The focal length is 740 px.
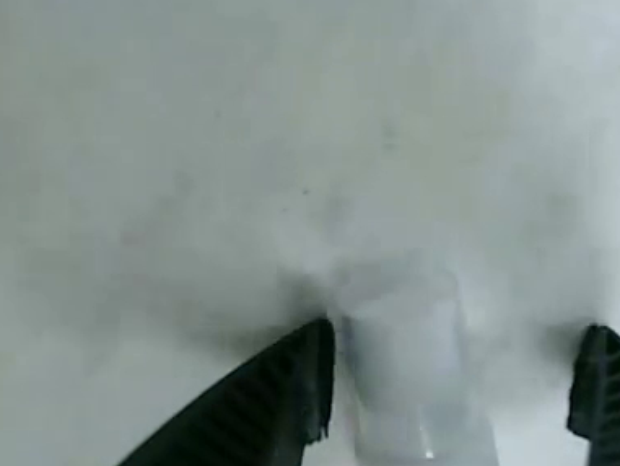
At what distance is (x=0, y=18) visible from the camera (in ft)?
0.40

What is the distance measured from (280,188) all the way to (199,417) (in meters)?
0.04

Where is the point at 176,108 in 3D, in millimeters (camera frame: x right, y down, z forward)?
(-22, -21, 128)

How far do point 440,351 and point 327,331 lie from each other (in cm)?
2.2

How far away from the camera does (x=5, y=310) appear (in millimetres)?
140

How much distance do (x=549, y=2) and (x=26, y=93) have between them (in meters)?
0.09

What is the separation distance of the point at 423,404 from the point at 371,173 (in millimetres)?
47

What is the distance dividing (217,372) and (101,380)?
2.2 cm

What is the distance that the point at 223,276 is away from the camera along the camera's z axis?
0.453 feet

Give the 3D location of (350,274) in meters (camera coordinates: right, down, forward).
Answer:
(0.008, 0.008, 0.138)

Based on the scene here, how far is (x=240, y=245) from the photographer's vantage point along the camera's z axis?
0.447ft

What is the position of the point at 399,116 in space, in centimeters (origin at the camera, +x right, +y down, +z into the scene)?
(1.6, -2.0, 12.9)

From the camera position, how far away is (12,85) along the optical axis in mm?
126

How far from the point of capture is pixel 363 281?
0.453ft

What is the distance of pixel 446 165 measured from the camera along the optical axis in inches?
5.19

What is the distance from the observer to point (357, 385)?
14.6 cm

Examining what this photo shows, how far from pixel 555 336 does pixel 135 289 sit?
82mm

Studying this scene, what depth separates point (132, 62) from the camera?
0.410 ft
